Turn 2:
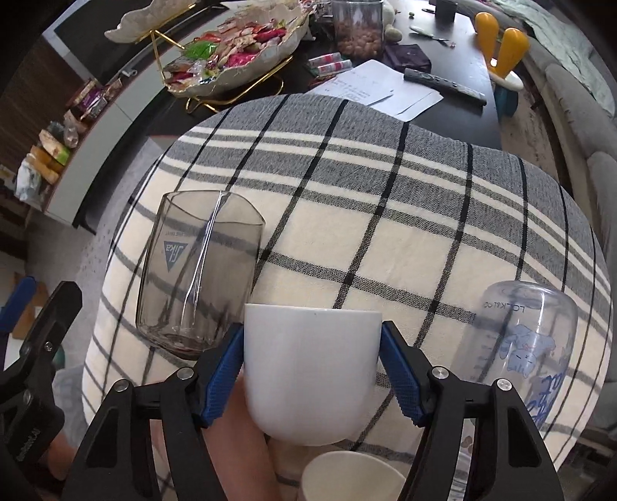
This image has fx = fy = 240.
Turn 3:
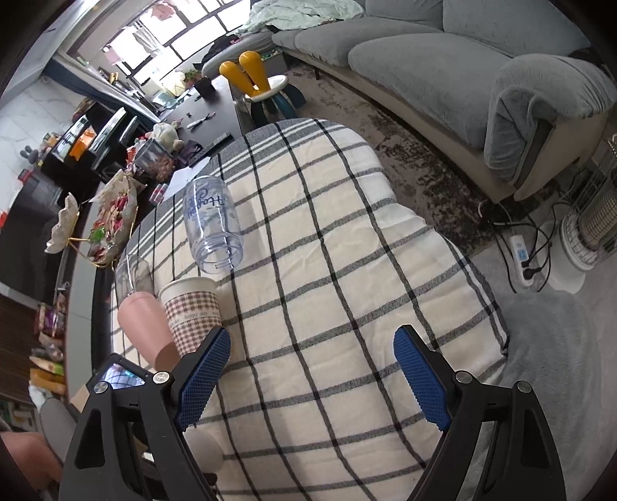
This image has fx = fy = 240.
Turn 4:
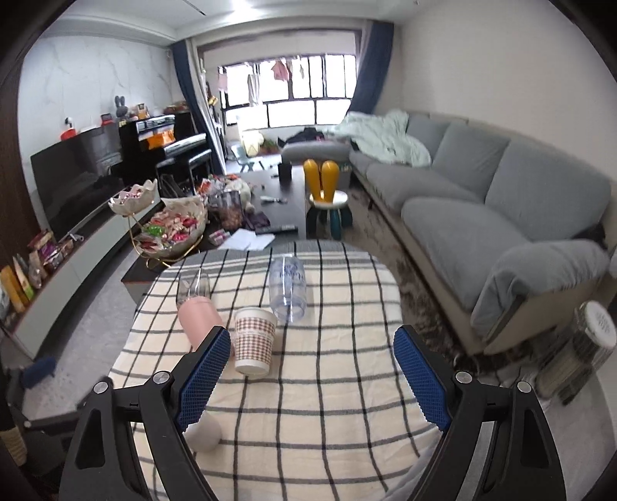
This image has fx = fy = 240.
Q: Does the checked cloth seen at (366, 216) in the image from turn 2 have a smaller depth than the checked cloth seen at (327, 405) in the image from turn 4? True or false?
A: True.
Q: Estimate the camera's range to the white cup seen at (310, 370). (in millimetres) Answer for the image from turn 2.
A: Approximately 84 mm.
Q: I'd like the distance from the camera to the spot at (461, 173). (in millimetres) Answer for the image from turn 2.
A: Approximately 153 mm.
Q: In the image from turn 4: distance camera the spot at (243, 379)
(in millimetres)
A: Approximately 328 mm.
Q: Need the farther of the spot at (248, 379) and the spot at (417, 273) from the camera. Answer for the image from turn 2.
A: The spot at (417, 273).
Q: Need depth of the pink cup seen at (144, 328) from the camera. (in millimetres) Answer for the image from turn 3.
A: Approximately 232 mm.
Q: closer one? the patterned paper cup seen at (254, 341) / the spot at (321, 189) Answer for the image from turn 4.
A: The patterned paper cup seen at (254, 341).
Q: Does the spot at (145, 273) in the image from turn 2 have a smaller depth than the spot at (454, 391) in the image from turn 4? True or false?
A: False.
